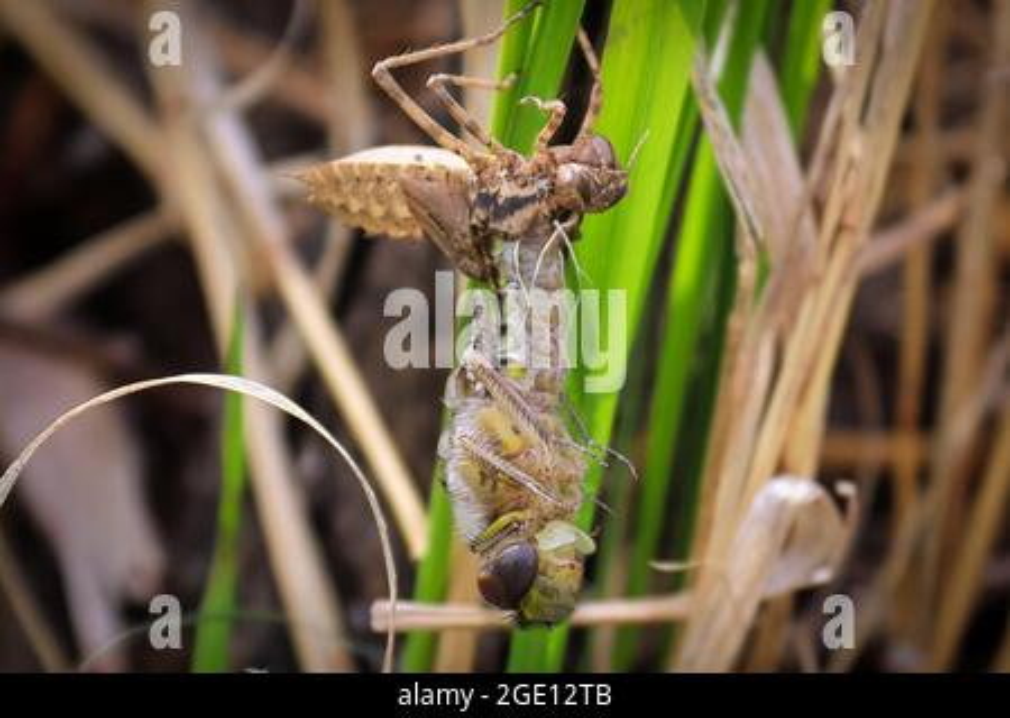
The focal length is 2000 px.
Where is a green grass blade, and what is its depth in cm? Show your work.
Pixel: (225, 528)
Opposite edges: (212, 672), (239, 304)
Apparent span = √((239 - 212)² + (672 - 304)²) = 369 px
Physical span ≈ 3.1 cm
Depth = focal length · physical span / apparent span = 2000 · 3.1 / 369 = 16.8 cm
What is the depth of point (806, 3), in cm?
15.0
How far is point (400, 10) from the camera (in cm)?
25.1
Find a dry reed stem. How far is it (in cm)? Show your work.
Pixel: (308, 313)
Opposite edges: (191, 34), (420, 555)
Apparent span = √((420 - 191)² + (555 - 34)²) = 569 px
Physical span ≈ 5.7 cm
Depth = focal length · physical span / apparent span = 2000 · 5.7 / 569 = 20.0 cm
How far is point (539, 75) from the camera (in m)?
0.14
